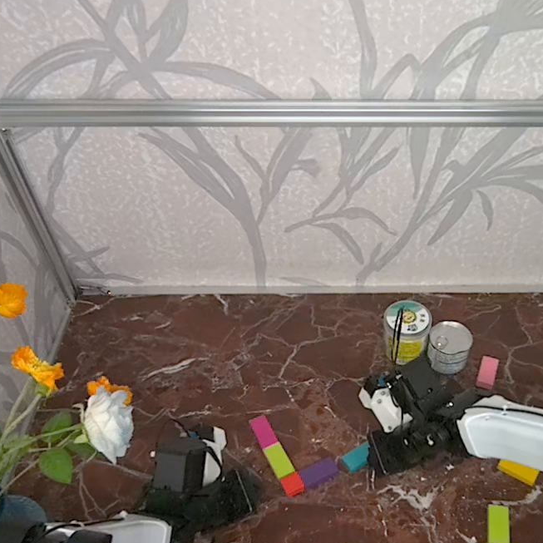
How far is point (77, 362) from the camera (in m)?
1.121
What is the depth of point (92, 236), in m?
1.166
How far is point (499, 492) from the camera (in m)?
0.957
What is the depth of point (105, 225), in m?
1.152
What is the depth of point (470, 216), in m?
1.147
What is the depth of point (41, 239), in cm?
112.3
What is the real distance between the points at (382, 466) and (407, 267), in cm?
50.2
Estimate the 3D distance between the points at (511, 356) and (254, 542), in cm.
56.7
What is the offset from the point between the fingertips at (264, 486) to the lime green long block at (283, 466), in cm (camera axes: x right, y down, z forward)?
2.7, -2.6, 3.0
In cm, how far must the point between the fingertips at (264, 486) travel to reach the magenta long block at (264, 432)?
9.8
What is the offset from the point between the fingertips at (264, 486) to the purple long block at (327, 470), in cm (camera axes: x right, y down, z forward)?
9.6, -1.9, 3.2
